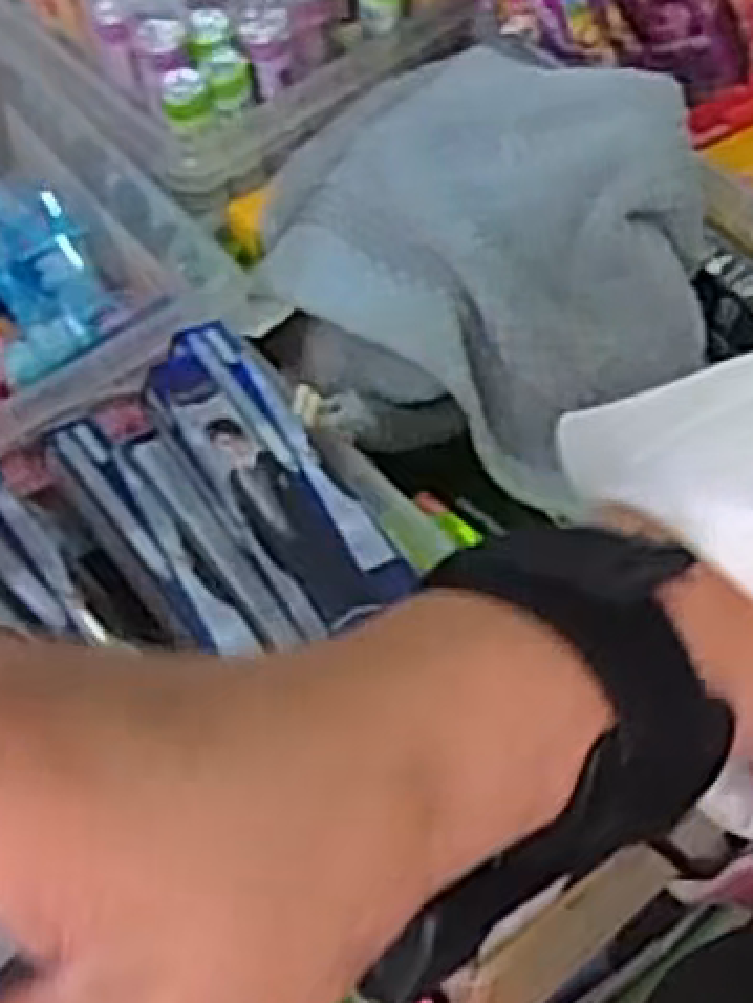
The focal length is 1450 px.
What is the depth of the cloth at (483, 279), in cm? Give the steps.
Opposite edges: (521, 52), (524, 505)
Physical size: about 15.6 cm
Size in pixels = sqrt((524 - 521)^2 + (505 - 52)^2) = 453 px
Distance = focal length * physical size / size in pixels = 1450 * 15.6 / 453 = 49.9 cm
